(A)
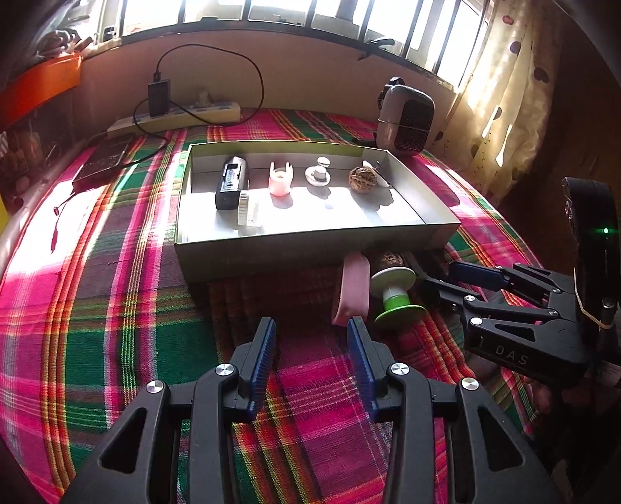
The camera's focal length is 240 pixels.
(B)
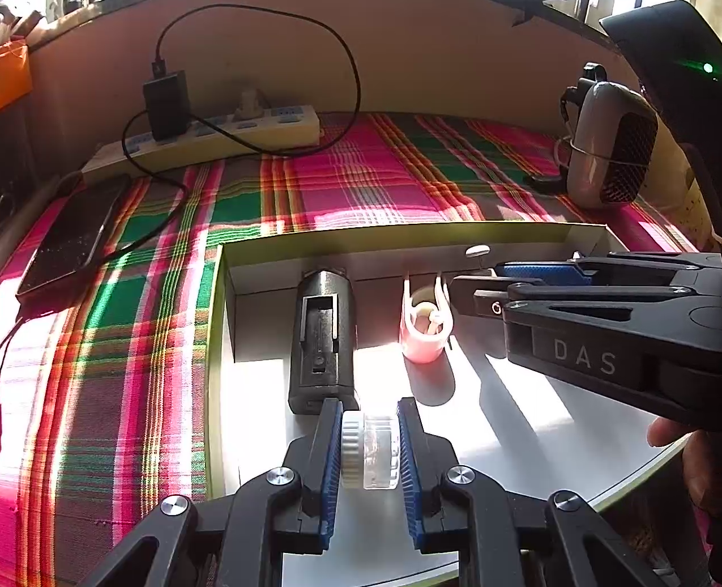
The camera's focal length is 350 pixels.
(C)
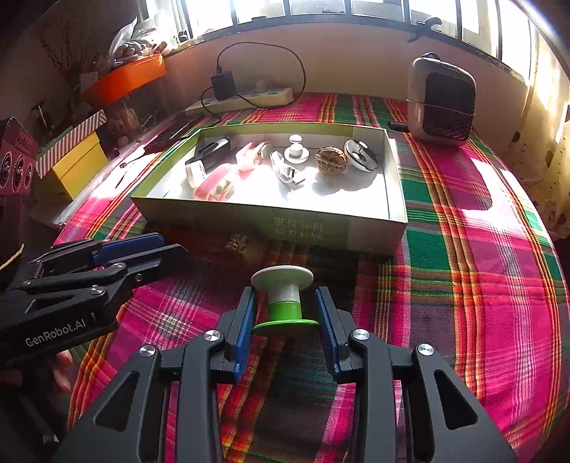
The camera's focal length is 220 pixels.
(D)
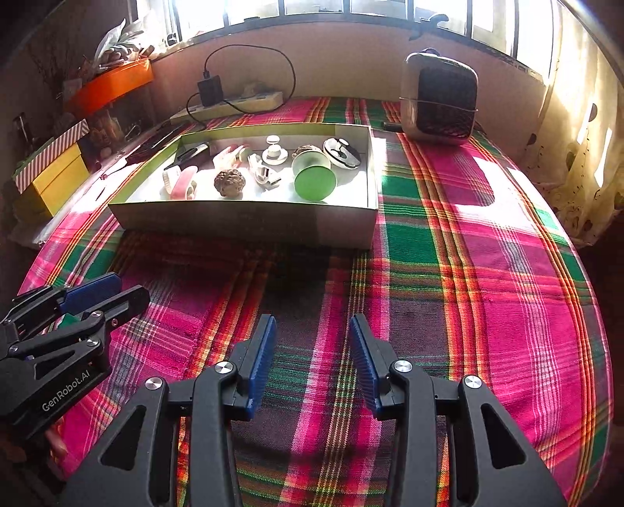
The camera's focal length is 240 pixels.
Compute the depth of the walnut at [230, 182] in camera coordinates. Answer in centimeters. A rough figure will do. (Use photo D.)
Approx. 19 centimeters
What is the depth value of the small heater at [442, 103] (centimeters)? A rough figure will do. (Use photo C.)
Approx. 20 centimeters
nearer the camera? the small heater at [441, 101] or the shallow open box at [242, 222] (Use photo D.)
The shallow open box
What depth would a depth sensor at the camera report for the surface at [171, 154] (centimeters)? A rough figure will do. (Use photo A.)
Approx. 25 centimeters
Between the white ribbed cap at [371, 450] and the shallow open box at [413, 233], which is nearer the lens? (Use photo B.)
The white ribbed cap
